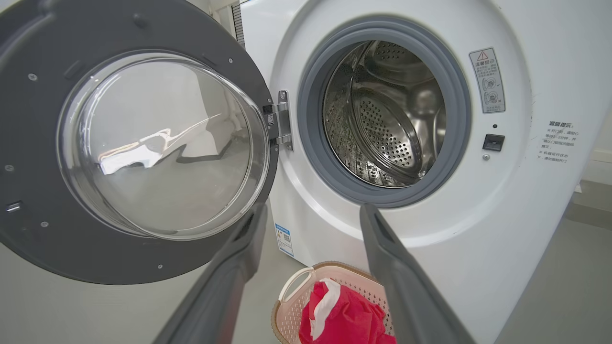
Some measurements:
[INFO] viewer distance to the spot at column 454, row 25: 30.3 cm
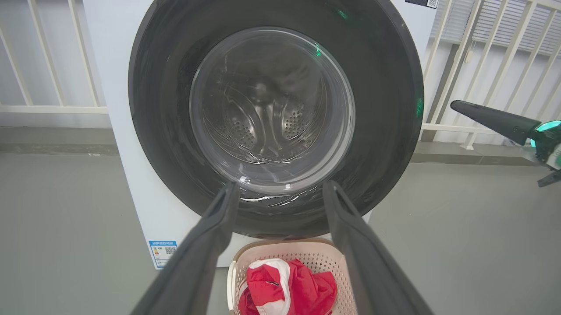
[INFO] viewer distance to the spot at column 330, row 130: 46.8 cm
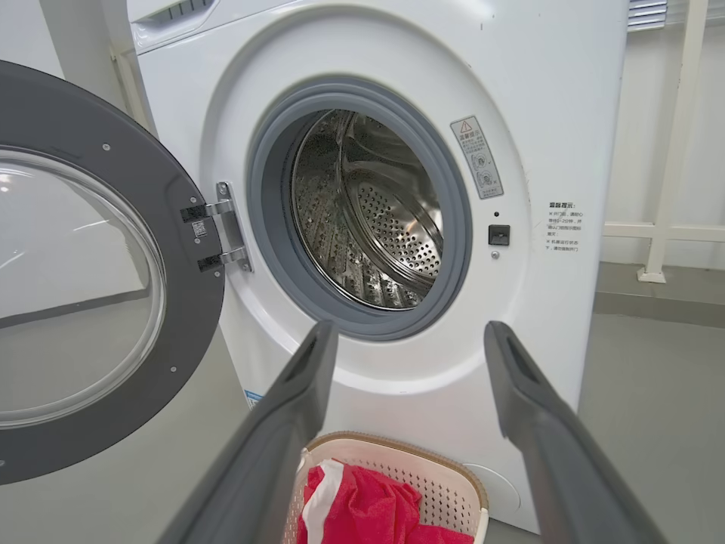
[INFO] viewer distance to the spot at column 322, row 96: 45.5 cm
